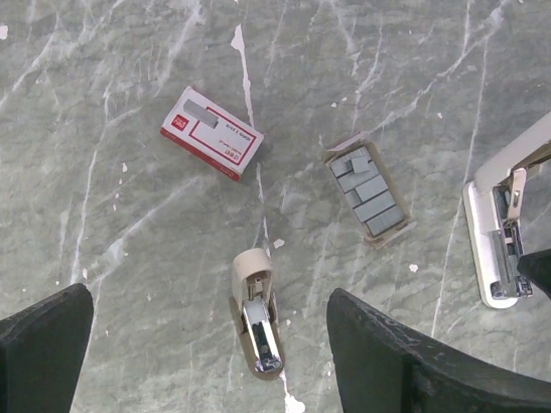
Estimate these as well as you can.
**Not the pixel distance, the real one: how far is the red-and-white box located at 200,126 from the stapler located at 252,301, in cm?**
Just about 13.2 centimetres.

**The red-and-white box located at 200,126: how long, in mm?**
That's around 67 millimetres.

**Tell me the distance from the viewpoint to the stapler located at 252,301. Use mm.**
The depth is 307 millimetres.

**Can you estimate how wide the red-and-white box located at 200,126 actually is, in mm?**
I'd say 40 millimetres.

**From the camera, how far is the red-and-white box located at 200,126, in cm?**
Roughly 31.8 centimetres.

